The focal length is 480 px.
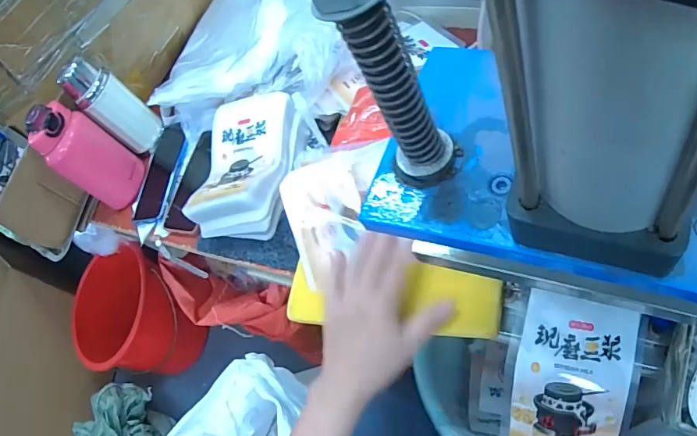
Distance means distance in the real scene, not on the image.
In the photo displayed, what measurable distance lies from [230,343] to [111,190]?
2.846 feet

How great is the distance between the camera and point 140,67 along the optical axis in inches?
30.30

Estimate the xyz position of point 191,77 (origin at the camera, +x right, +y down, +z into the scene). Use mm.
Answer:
(-249, -214, 687)

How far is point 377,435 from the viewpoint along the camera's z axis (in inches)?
17.82

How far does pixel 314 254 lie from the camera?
474 mm

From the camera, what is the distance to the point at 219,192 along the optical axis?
53.5cm

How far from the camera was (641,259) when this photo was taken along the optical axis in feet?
0.55

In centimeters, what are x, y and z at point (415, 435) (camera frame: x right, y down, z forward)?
(6.3, 22.7, 46.6)

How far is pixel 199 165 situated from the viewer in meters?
0.72

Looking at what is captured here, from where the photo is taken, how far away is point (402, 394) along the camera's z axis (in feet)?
1.69

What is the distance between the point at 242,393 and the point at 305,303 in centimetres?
37.7

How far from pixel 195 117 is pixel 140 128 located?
0.10m

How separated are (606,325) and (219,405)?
65.2 cm

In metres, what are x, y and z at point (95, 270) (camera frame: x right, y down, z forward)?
(-0.750, 0.111, 1.260)

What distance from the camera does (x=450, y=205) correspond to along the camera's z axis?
0.23m

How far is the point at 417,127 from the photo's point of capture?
21.7 cm

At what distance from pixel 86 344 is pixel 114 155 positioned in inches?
29.48
